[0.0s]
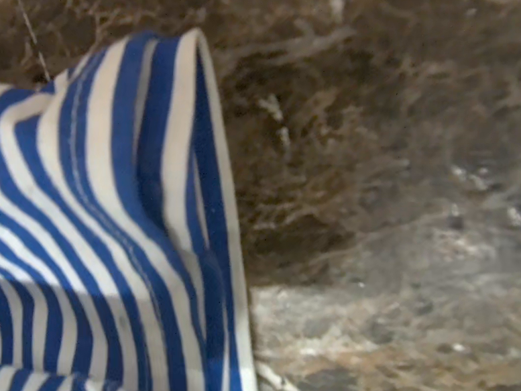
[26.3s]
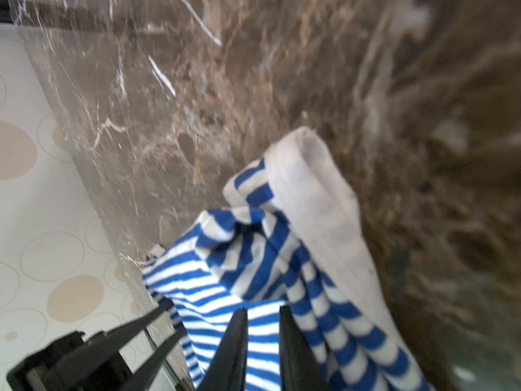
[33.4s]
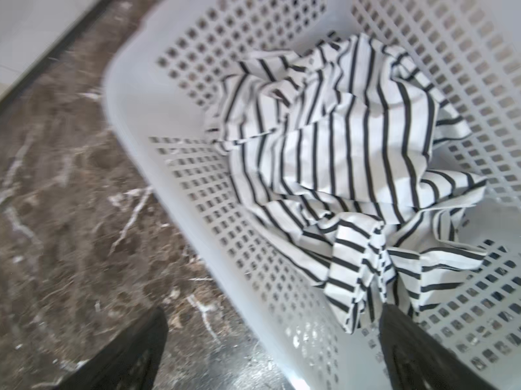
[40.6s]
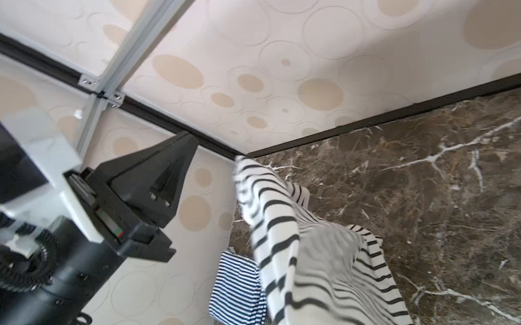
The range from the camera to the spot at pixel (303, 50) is 0.499 m.
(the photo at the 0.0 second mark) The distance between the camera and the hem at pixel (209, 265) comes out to 0.108 m.
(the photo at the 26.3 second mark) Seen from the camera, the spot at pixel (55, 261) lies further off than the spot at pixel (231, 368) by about 0.430 m.
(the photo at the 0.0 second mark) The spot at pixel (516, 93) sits 0.095 m from the camera.
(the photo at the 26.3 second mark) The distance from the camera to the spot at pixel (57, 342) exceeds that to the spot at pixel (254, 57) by 0.117 m.
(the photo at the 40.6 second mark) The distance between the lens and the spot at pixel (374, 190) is 0.513 m.
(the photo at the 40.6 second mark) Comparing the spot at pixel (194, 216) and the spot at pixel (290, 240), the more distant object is the spot at pixel (194, 216).
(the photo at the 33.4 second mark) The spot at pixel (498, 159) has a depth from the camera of 0.184 m.
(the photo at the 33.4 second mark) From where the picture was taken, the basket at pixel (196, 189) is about 0.182 m away.
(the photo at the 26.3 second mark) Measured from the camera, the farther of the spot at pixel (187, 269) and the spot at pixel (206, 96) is the spot at pixel (187, 269).
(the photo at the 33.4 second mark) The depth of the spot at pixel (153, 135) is 0.177 m.
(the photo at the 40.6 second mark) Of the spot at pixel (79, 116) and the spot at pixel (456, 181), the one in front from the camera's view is the spot at pixel (456, 181).
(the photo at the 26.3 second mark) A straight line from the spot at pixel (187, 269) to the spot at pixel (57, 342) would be 0.149 m long.
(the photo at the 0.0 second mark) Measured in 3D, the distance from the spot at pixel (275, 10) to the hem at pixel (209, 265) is 0.054 m.
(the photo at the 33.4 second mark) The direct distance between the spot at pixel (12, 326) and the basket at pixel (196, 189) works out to 0.367 m.
